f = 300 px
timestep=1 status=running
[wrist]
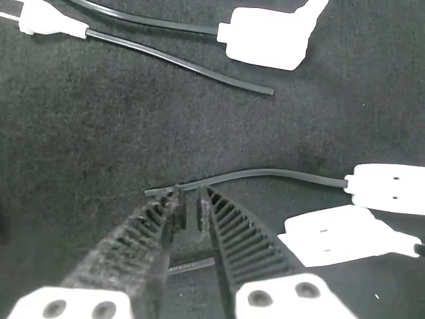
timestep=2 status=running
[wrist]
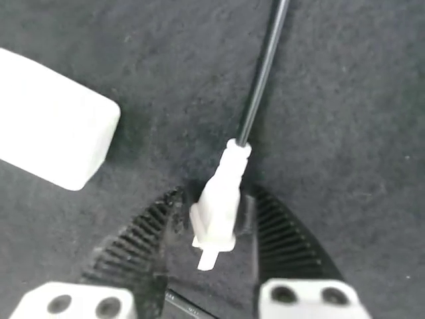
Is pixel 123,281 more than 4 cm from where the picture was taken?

Yes.

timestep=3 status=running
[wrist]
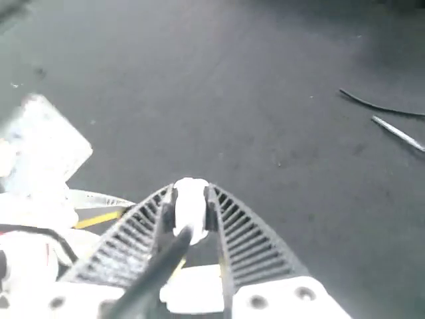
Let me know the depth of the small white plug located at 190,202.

Approx. 12.1 cm.

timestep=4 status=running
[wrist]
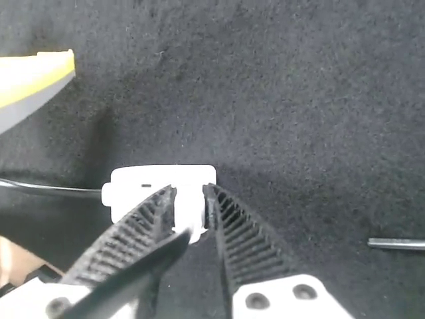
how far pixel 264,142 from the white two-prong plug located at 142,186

Approx. 6.1 cm.

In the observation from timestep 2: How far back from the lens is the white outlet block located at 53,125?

Approx. 10.0 cm.

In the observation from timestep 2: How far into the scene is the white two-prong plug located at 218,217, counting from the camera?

Approx. 11.2 cm.

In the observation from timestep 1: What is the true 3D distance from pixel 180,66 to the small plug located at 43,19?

Approx. 9.1 cm.

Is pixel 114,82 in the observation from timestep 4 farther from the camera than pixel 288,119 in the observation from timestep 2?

Yes.

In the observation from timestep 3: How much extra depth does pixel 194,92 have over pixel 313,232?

Approx. 11.9 cm.

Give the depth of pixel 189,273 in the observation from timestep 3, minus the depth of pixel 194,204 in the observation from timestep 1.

4.0 cm.

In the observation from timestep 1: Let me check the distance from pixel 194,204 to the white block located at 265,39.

Approx. 11.3 cm.

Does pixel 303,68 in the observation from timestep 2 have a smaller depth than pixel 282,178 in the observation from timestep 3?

Yes.

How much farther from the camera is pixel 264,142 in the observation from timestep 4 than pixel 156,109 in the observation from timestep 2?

3.9 cm.

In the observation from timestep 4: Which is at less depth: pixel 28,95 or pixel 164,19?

Pixel 28,95.

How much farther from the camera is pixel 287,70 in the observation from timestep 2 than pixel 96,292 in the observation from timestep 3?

2.0 cm.

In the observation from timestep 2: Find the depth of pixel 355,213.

Approx. 12.2 cm.

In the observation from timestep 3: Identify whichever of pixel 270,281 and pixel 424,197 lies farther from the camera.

Pixel 424,197.

